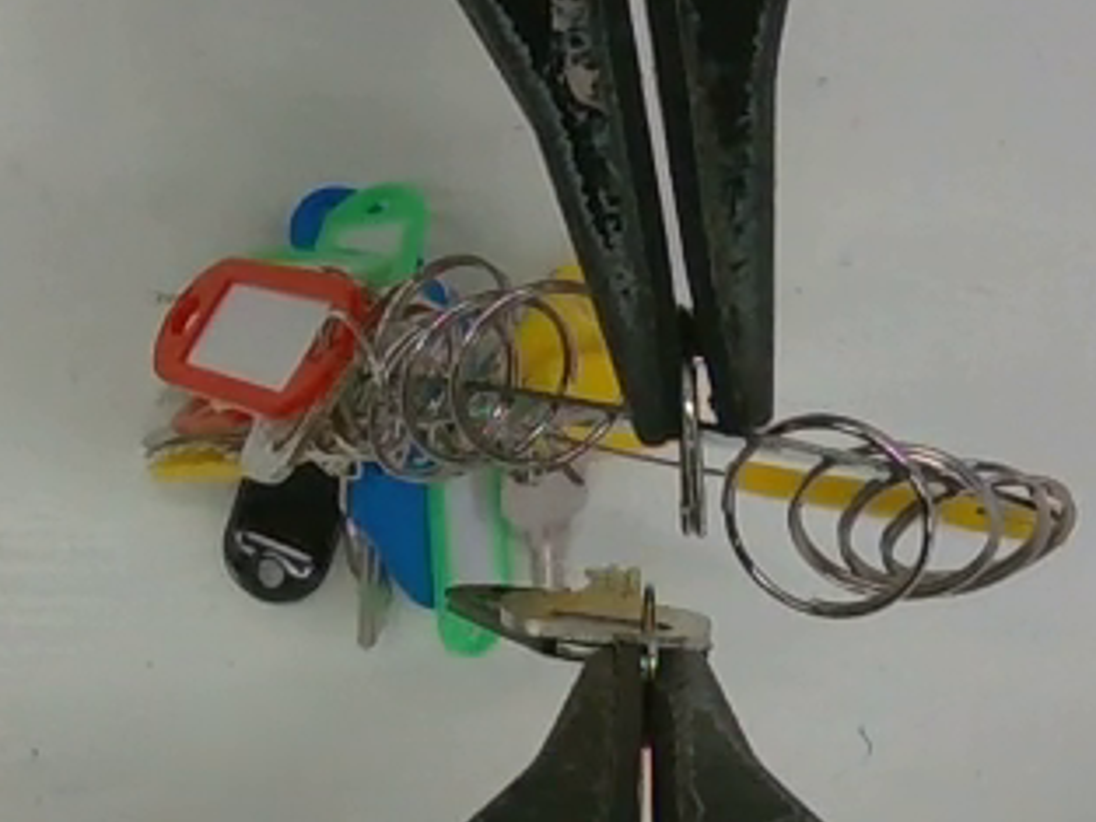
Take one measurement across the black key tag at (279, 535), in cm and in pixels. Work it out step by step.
Real size ~ 2.1 cm
Edge pixels: (225, 535), (337, 535)
Size in pixels = 337 - 225 = 112 px
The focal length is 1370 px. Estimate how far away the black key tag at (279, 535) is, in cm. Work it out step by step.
Distance from the camera = focal length * real size / size in pixels = 1370 * 2.1 / 112 = 25.7 cm
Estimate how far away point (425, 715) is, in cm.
30.0
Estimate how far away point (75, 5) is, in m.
0.251
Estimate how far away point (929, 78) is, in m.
0.342
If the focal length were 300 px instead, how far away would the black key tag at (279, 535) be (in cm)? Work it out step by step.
Distance from the camera = focal length * real size / size in pixels = 300 * 2.1 / 112 = 5.6 cm
